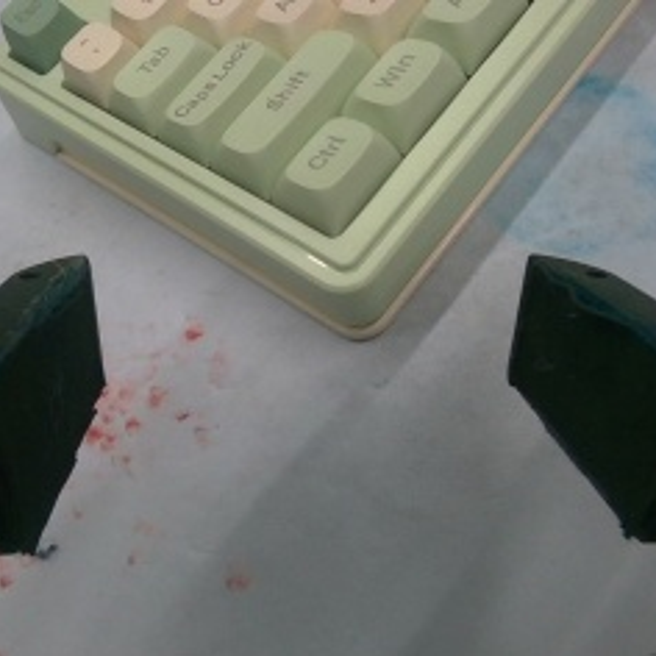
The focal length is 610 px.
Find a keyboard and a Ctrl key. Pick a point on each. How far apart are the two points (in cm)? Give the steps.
Keyboard: at (309, 129), depth ≈ 12.8 cm
Ctrl key: at (337, 170), depth ≈ 11.8 cm
Gap in the image plane ≈ 1.3 cm
Depth gap = 12.8 - 11.8 = 1.0 cm
Distance = √(gap in the image plane² + depth gap²) = √(1.3² + 1.0²) = 1.6 cm
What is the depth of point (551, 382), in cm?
9.6
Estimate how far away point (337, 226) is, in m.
0.121
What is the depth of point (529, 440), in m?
0.113
